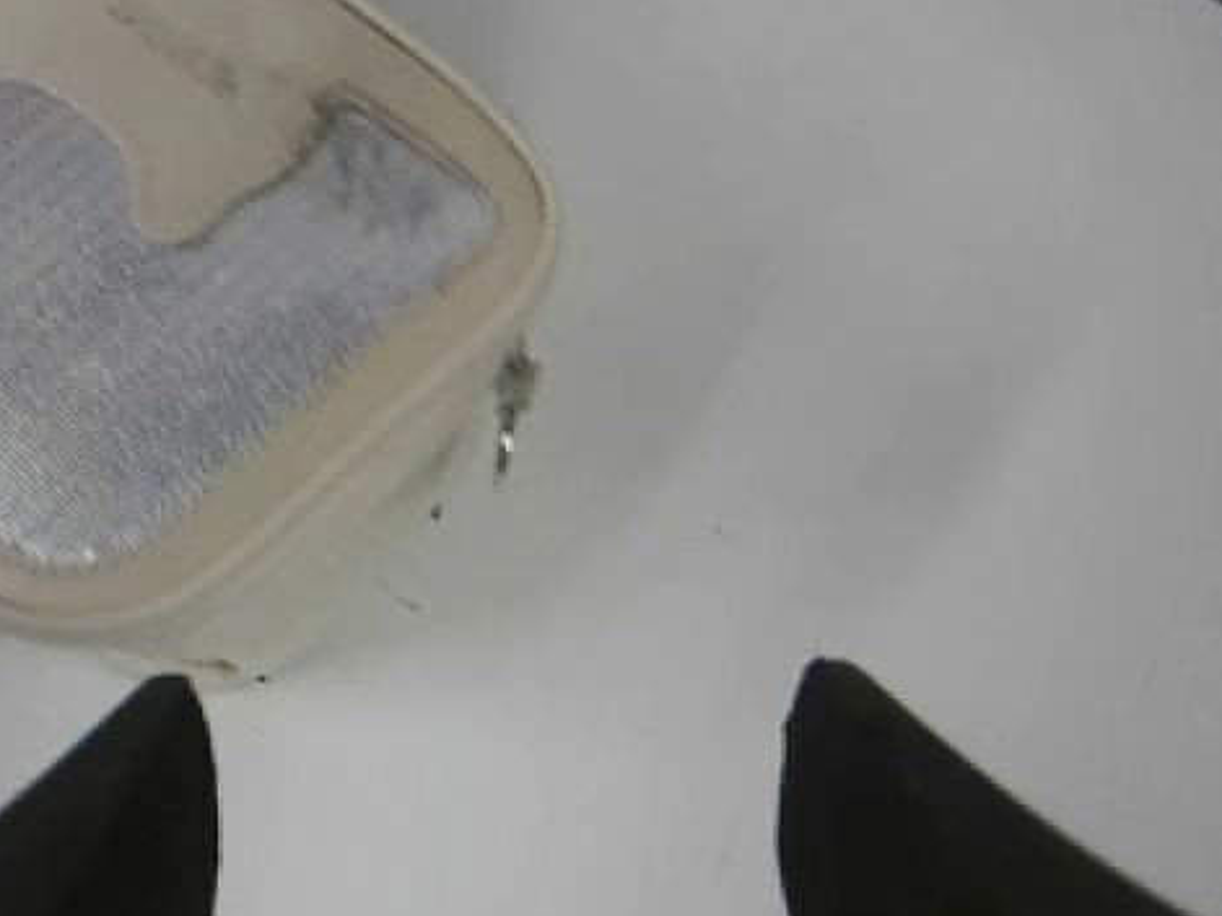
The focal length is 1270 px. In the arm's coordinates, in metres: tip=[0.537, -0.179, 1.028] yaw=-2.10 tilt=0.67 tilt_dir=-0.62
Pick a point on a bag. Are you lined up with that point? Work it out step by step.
Bag: at (118, 276)
Spot straight below the gripper: (429, 805)
Error right in the image ≈ -0.061 m
Error up in the image ≈ 0.093 m
Image right, in the arm's axes = (cos(yaw), sin(yaw)) = (cos(-2.10), sin(-2.10)) = (-0.505, -0.863)
Image up, in the arm's axes = (-sin(yaw), cos(yaw)) = (0.863, -0.505)
Move = error right × image right + error up × image up = -0.061 × (-0.505, -0.863) + 0.093 × (0.863, -0.505) = (0.111, 0.006) m
Target = tip + move = (0.537, -0.179) + (0.111, 0.006) = (0.648, -0.173) m
Distance to move = √(0.111² + 0.006²) = 0.111 m
Lined up (within 0.02 m)? 0.111 ≥ 0.02, so no
